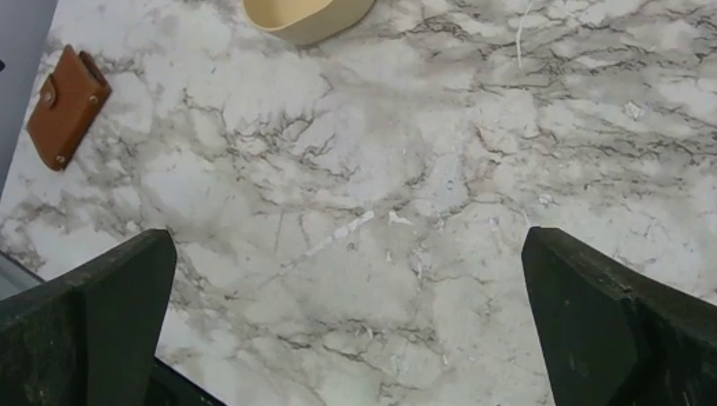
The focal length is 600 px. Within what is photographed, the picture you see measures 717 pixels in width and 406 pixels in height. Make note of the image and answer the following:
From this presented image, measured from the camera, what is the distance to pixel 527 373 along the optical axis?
34.0 cm

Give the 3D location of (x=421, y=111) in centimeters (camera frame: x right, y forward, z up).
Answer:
(4.2, 39.3, 6.1)

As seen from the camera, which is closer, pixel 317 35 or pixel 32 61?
pixel 317 35

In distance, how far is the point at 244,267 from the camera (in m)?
0.464

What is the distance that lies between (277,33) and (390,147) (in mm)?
114

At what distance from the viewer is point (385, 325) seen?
0.392m

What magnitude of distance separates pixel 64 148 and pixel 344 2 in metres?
0.355

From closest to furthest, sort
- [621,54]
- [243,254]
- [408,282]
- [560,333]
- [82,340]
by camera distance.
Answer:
1. [82,340]
2. [560,333]
3. [621,54]
4. [408,282]
5. [243,254]

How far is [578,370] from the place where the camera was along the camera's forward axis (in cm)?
11.5

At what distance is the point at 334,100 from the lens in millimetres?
432

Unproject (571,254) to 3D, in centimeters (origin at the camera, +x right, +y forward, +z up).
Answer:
(4.3, 12.0, -1.0)

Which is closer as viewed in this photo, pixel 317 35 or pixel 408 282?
pixel 408 282

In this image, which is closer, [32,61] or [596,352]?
[596,352]

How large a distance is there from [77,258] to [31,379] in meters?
0.539

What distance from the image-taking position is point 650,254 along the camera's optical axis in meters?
0.310

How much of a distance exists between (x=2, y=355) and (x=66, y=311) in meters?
0.017

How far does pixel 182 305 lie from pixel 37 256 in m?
0.221

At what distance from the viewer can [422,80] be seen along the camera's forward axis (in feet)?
1.292

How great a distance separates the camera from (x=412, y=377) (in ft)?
1.242

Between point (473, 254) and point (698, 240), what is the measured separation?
0.401ft

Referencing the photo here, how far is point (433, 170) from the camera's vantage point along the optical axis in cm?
38.4

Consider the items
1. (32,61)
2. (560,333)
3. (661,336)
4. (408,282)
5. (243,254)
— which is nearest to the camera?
(661,336)

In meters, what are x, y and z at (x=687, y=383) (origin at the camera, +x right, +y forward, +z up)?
(0.042, 0.075, -0.023)
